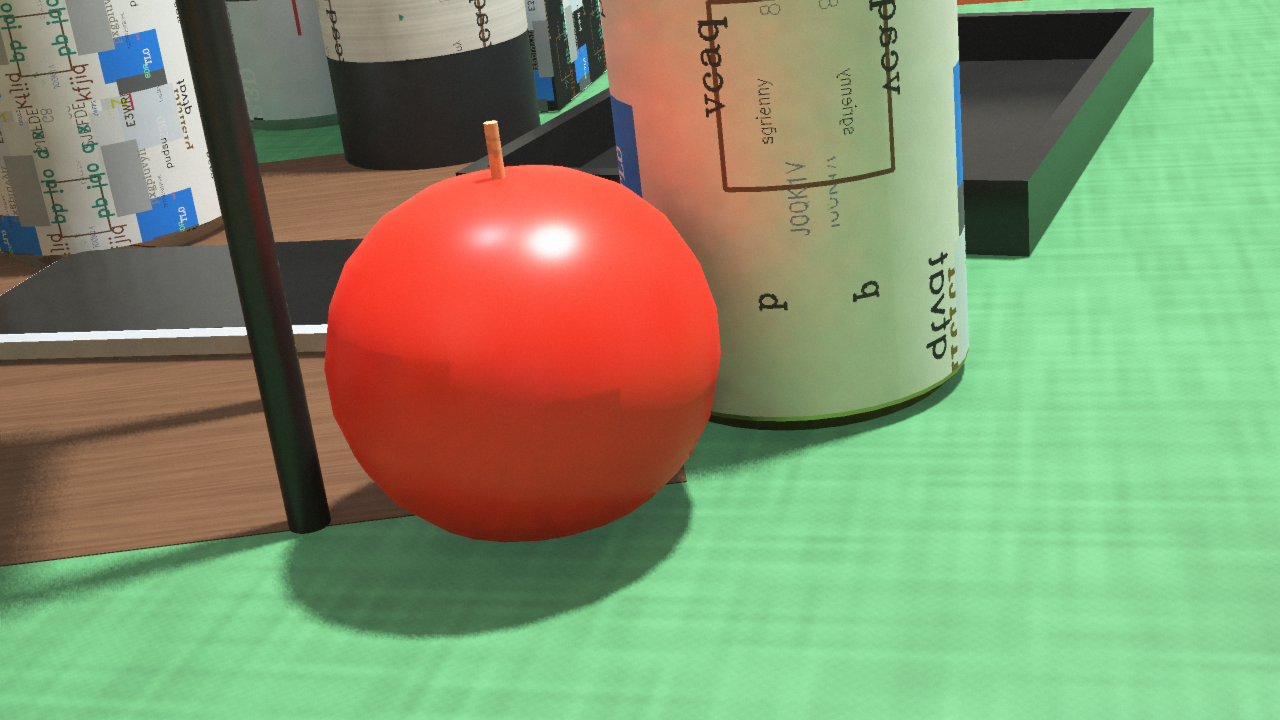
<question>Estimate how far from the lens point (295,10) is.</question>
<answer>0.639 m or so.</answer>
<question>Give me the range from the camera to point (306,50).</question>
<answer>Approximately 0.645 m.</answer>
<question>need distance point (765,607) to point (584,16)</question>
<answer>Looks like 0.448 m.</answer>
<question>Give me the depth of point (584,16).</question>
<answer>Roughly 0.674 m from the viewpoint.</answer>
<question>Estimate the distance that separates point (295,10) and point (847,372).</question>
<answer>Around 0.391 m.</answer>
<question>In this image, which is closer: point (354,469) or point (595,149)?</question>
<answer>Closer: point (354,469)</answer>
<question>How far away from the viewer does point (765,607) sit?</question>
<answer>Roughly 0.270 m from the viewpoint.</answer>
